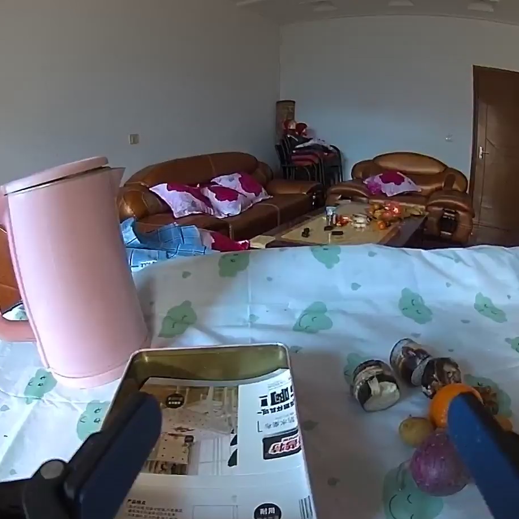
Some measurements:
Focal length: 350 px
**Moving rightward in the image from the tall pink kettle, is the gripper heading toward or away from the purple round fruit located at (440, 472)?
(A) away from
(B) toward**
(B) toward

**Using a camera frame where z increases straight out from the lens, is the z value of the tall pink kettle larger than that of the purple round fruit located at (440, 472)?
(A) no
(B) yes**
(B) yes

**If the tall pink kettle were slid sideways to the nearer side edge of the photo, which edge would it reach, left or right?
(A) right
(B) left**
(B) left

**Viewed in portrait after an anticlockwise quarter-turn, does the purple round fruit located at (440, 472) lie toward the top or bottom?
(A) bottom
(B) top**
(B) top

